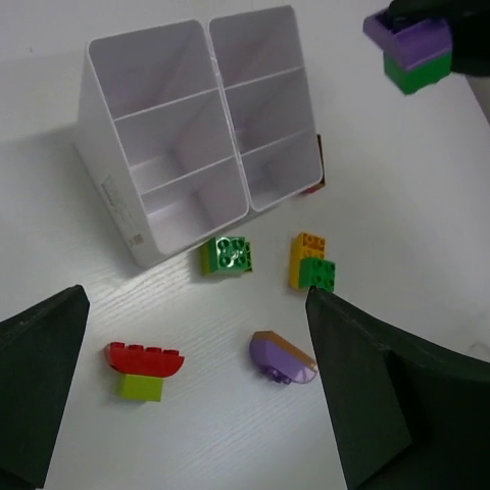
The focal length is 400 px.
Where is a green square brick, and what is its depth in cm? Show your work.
Position in the image: (316, 271)
Edges: (301, 273), (334, 275)
Apparent size = √((334 − 301)² + (275 − 273)²) = 33 px
Physical size ≈ 3.5 cm
Distance = focal length × physical size / apparent size = 400 × 3.5 / 33 = 42.4 cm
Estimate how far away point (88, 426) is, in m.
0.33
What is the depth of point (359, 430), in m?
0.10
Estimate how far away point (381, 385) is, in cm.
8.4
